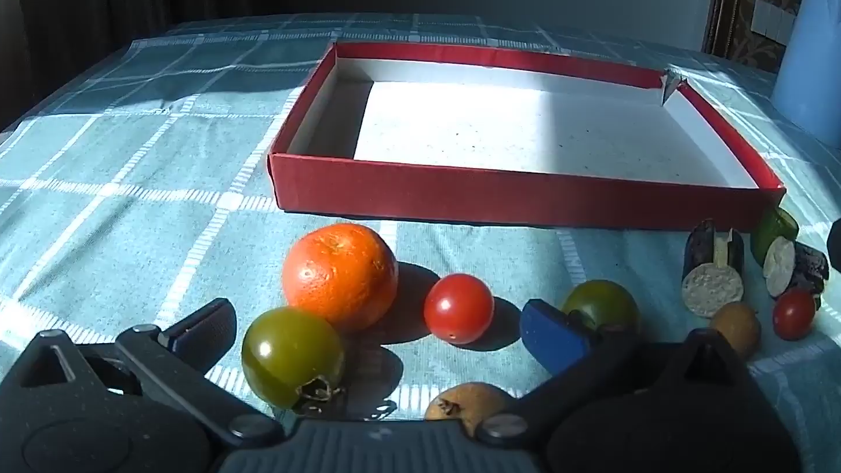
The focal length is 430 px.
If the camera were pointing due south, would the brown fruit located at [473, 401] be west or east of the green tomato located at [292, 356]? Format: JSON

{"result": "west"}

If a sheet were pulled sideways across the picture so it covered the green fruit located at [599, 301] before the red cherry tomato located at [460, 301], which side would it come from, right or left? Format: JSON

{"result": "right"}

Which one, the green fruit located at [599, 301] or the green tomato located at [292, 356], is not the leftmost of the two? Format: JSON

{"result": "the green fruit"}

